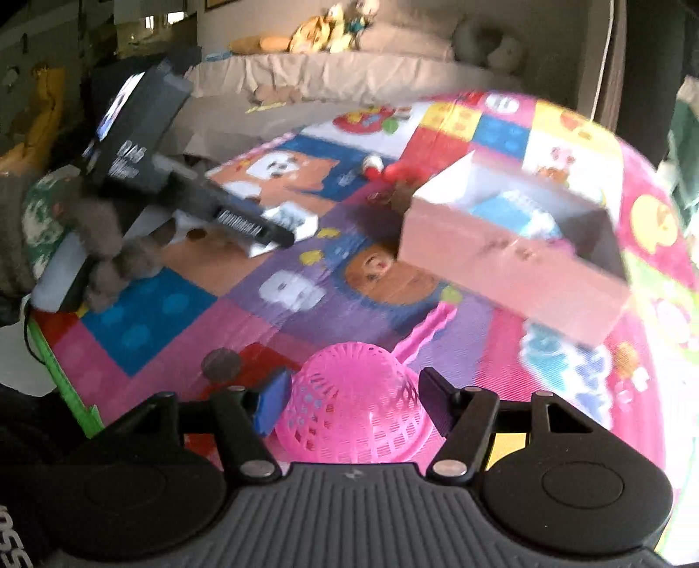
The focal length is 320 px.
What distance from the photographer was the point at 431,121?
1.690 ft

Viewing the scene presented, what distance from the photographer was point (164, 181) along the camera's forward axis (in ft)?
0.521

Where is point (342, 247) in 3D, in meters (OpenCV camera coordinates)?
(-0.010, -0.045, 0.302)

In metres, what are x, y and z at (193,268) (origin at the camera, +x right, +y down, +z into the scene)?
(-0.142, -0.024, 0.266)

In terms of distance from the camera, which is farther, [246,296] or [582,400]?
[246,296]

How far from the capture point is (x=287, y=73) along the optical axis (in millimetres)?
1414

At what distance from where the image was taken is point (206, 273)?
0.862 ft

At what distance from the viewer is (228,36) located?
1.646m

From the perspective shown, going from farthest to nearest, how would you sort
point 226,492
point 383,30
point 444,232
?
1. point 383,30
2. point 444,232
3. point 226,492

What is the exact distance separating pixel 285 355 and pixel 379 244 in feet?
0.495

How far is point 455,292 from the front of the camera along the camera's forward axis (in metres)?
0.263

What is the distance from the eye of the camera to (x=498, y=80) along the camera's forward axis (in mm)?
965

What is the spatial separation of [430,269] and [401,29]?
1.389 meters

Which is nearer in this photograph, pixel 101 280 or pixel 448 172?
pixel 101 280

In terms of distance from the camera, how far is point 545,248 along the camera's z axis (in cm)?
20.4

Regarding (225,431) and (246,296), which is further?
(246,296)

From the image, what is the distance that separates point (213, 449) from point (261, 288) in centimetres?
13.7

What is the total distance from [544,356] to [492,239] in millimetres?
98

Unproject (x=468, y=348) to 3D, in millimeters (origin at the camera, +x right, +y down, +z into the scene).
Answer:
(81, 37, 220)

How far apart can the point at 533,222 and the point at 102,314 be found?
0.404 metres

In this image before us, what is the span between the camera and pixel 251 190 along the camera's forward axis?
1.246 ft

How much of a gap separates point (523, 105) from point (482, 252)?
1.690 feet

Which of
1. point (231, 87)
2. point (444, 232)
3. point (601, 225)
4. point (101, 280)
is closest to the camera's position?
point (101, 280)
